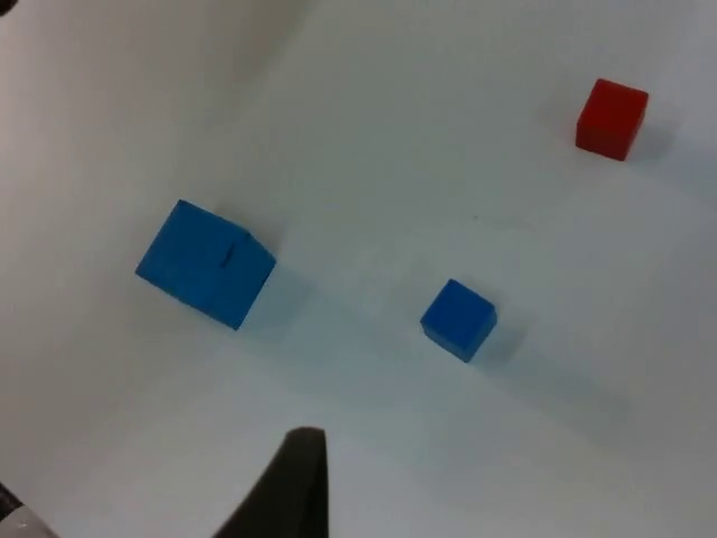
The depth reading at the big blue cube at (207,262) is 0.369 metres.
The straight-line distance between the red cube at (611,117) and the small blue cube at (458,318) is 0.141 metres.
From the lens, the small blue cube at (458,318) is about 0.354 metres away.
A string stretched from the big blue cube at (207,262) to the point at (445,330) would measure 0.132 metres.
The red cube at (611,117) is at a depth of 0.376 metres.
